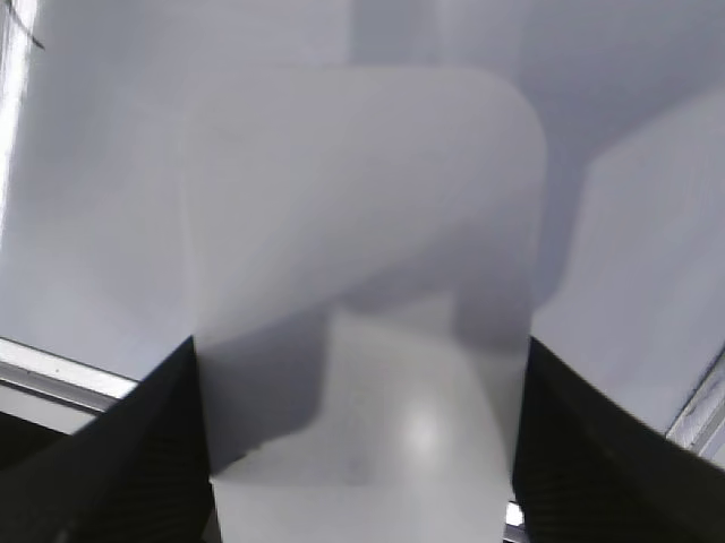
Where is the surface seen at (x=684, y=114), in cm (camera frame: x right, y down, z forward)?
(9.2, -3.9, 16.1)

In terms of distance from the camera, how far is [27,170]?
18.7 centimetres

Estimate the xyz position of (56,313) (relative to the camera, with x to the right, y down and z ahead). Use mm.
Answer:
(-114, 23, 207)

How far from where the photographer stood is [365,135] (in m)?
0.091

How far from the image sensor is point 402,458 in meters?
0.110

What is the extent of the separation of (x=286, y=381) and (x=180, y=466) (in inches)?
0.89

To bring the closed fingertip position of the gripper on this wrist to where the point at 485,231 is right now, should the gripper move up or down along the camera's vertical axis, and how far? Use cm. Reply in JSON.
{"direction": "up", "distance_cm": 2.9}

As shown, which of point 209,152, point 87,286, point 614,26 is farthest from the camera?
point 87,286

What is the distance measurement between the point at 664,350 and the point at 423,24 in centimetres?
13.4

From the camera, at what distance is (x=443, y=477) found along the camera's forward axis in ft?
0.368

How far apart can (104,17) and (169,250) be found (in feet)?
0.245

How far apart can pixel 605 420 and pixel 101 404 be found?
19.3 centimetres

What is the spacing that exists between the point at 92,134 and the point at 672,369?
209 millimetres

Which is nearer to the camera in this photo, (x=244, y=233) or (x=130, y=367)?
(x=244, y=233)

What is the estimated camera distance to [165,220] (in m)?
0.189

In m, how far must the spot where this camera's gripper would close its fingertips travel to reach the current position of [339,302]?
0.027

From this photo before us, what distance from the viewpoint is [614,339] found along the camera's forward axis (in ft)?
0.626

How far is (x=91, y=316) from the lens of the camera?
0.206 meters

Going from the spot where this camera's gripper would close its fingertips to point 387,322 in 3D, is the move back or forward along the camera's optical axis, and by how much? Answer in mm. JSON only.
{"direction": "back", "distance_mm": 21}

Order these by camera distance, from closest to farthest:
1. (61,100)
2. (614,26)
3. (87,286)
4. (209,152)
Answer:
(209,152) → (614,26) → (61,100) → (87,286)

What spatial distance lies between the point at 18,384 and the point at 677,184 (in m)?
0.240

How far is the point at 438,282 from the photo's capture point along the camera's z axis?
0.323 feet

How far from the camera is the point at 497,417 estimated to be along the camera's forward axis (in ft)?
0.351

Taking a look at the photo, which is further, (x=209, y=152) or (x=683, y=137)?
(x=683, y=137)

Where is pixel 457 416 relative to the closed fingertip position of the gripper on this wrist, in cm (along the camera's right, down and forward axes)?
(1.9, 0.6, -1.4)

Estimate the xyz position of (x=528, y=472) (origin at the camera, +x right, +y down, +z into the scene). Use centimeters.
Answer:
(2.9, 4.0, 10.1)

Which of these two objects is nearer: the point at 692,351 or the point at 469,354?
the point at 469,354
